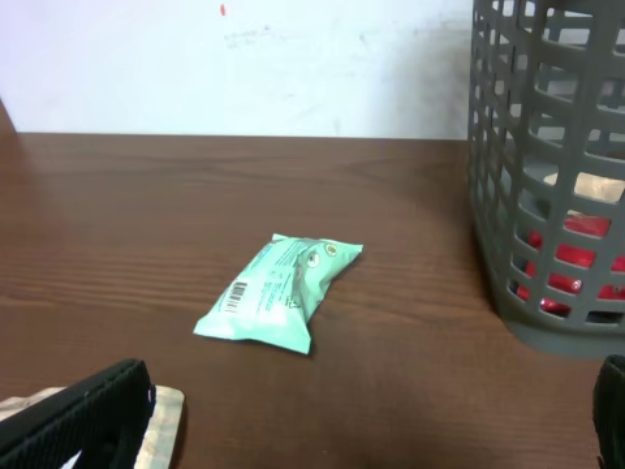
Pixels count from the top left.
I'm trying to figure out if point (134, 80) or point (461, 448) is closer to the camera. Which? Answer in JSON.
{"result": "point (461, 448)"}

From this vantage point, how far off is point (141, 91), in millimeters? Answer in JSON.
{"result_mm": 624}

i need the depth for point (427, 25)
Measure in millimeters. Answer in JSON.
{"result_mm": 512}

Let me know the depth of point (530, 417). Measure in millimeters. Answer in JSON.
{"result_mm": 250}

